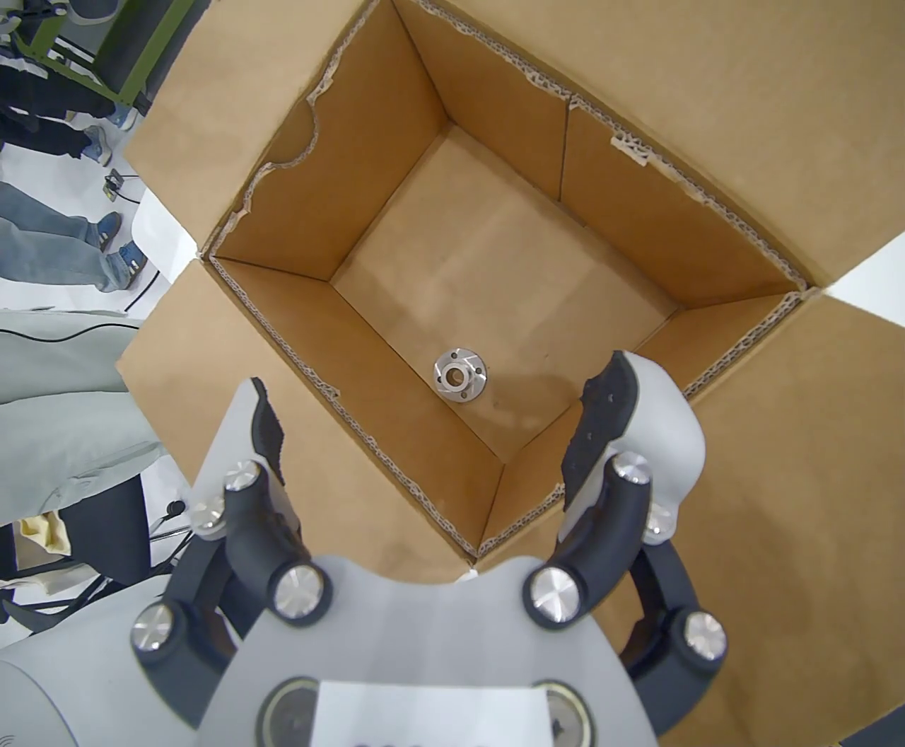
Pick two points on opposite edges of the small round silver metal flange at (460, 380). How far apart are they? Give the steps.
Physical span ≈ 5.7 cm
Edges: (460, 348), (460, 403)
Apparent span = 403 - 348 = 55 px
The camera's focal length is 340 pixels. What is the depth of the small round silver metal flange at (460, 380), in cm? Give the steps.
Distance = focal length × physical span / apparent span = 340 × 5.7 / 55 = 35.2 cm
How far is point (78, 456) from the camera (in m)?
0.569
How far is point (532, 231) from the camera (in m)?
0.319
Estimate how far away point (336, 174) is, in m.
0.285
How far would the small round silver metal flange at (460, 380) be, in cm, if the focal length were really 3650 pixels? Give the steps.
Distance = focal length × physical span / apparent span = 3650 × 5.7 / 55 = 378.3 cm
